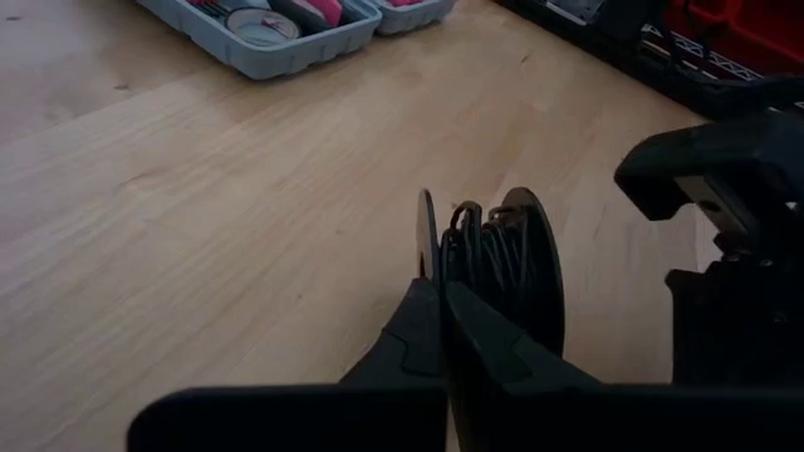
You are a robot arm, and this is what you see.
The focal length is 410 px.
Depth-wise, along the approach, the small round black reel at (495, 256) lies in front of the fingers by 23 millimetres.
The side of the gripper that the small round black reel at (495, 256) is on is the right.
